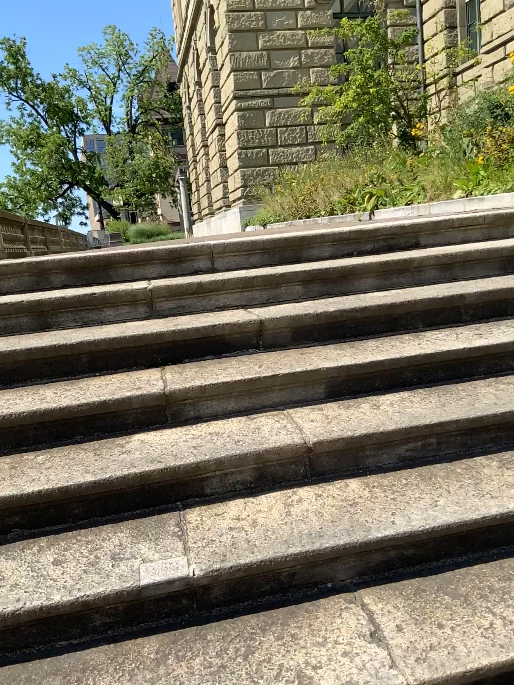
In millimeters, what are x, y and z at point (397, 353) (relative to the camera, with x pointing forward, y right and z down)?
(2145, 522, 40)

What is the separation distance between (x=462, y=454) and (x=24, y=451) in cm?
140

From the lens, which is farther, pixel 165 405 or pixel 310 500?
pixel 165 405

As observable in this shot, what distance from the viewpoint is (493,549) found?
5.19 feet

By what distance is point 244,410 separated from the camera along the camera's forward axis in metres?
2.01

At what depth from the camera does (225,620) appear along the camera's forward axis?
1.41 m

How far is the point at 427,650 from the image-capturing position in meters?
1.25

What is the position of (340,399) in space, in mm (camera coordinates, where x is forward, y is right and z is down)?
(2042, 294, 202)

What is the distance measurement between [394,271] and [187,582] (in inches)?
70.0

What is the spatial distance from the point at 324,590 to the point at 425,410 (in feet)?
2.26

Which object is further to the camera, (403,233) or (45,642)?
(403,233)

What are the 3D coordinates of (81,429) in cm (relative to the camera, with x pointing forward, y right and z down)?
(194, -59, 29)

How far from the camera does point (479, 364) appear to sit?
2169 mm

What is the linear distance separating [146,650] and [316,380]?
41.3 inches

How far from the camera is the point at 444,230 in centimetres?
300

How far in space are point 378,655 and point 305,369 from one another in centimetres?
101

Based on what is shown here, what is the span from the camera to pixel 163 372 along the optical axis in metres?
2.07

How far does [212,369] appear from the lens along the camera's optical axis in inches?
81.2

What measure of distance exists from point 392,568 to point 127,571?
68 centimetres

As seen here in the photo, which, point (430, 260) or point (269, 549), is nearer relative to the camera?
point (269, 549)

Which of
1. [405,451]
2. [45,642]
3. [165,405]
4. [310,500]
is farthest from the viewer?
[165,405]

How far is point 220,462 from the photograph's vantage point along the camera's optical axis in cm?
171

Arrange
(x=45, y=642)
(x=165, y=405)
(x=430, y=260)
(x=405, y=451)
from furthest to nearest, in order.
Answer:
(x=430, y=260), (x=165, y=405), (x=405, y=451), (x=45, y=642)
